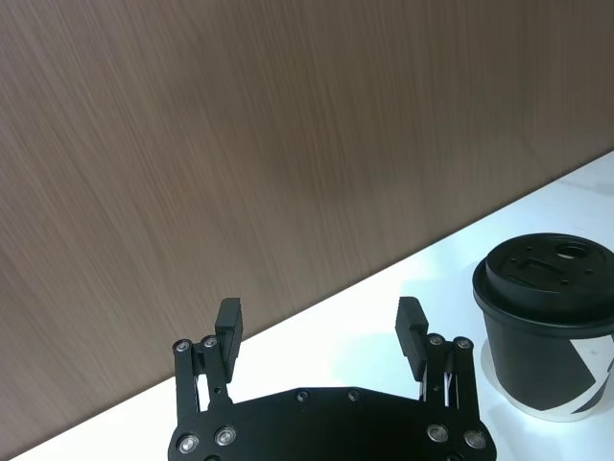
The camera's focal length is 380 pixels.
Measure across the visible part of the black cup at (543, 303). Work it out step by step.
True span ~ 12.3 cm
Edges: (543, 233), (543, 418)
Apparent span = 418 - 233 = 185 px
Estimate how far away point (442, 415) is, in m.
0.12
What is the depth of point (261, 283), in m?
0.41
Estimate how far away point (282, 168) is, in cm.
37.9
